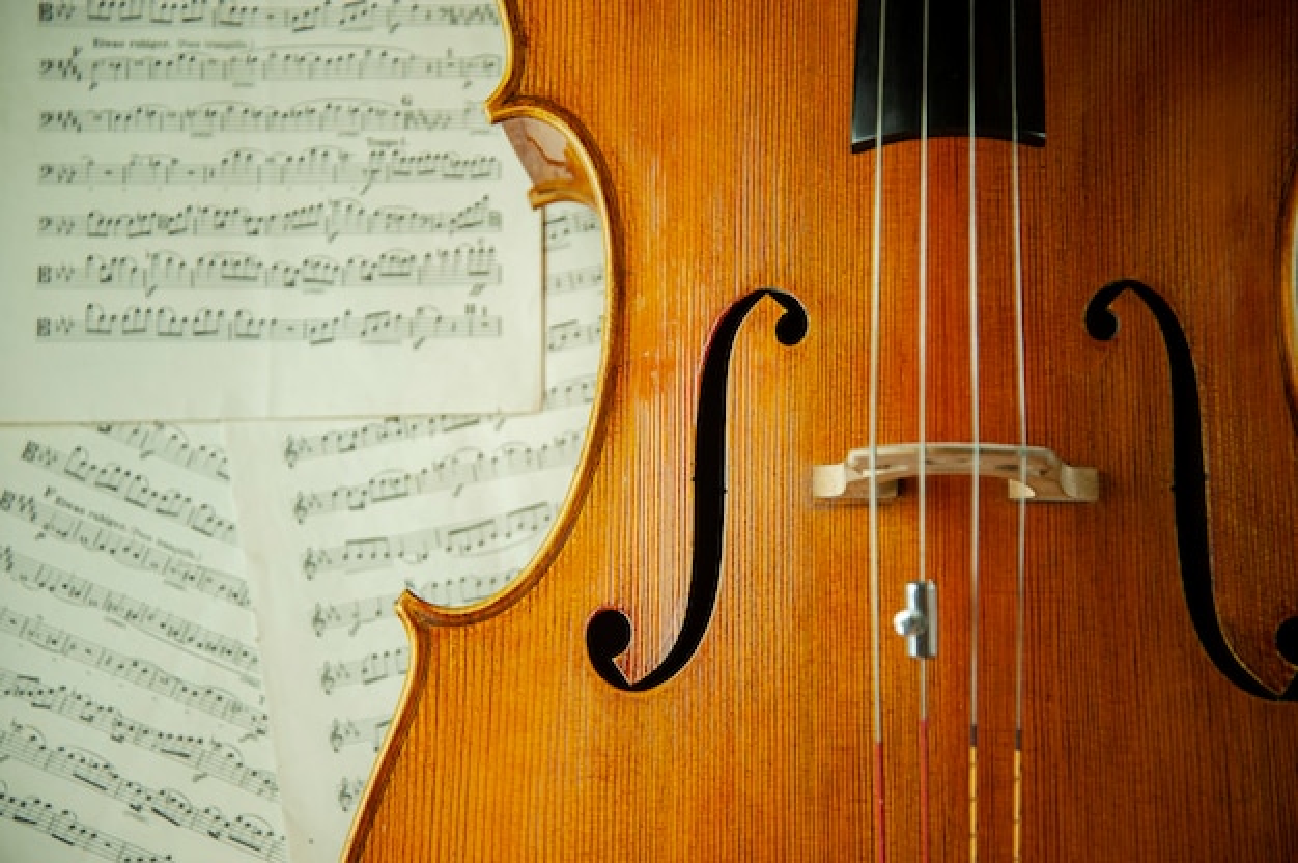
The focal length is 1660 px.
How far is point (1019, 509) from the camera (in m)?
0.504
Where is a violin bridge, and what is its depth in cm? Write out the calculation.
Location: (956, 463)
Edges: (811, 471), (1097, 474)
Apparent size = sqrt((1097 - 811)^2 + (474 - 471)^2) = 286 px
True size ≈ 8.6 cm
Depth = focal length * true size / apparent size = 1660 * 8.6 / 286 = 49.9 cm
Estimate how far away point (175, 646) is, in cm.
68.6
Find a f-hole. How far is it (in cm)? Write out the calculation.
Location: (708, 505)
Edges: (629, 691), (770, 289)
Apparent size = sqrt((770 - 629)^2 + (691 - 289)^2) = 426 px
True size ≈ 13.3 cm
Depth = focal length * true size / apparent size = 1660 * 13.3 / 426 = 51.8 cm
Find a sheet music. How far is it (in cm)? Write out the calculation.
Location: (399, 536)
Edges: (293, 853), (598, 225)
Apparent size = sqrt((598 - 293)^2 + (853 - 225)^2) = 698 px
True size ≈ 29.0 cm
Depth = focal length * true size / apparent size = 1660 * 29.0 / 698 = 69.0 cm
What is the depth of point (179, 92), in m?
0.711
